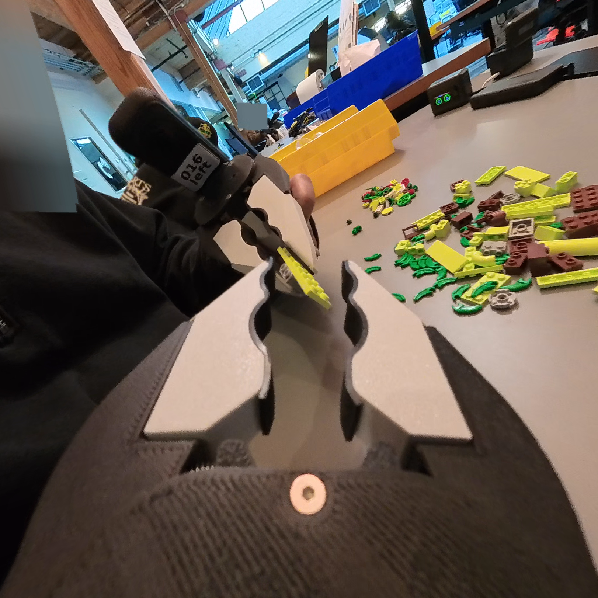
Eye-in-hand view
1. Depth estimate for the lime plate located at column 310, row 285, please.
The camera is 153 mm from the lime plate located at column 310, row 285.
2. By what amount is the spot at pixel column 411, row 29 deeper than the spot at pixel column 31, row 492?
2893 mm, approximately.
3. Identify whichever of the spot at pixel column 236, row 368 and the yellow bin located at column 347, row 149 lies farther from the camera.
The yellow bin located at column 347, row 149.
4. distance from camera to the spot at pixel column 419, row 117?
711 mm from the camera.
